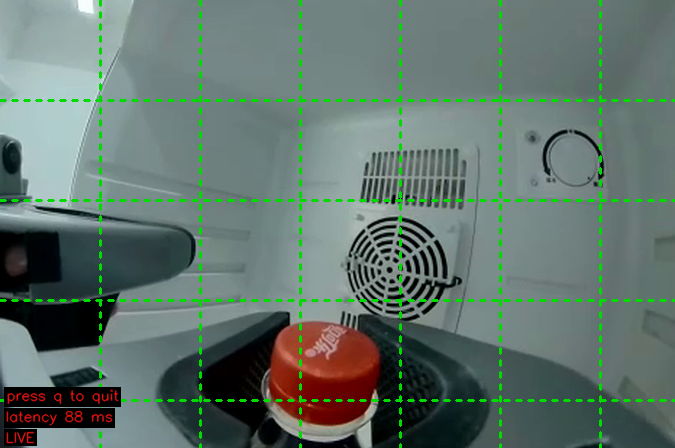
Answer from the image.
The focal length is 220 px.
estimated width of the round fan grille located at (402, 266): 83 millimetres
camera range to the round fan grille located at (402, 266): 157 millimetres
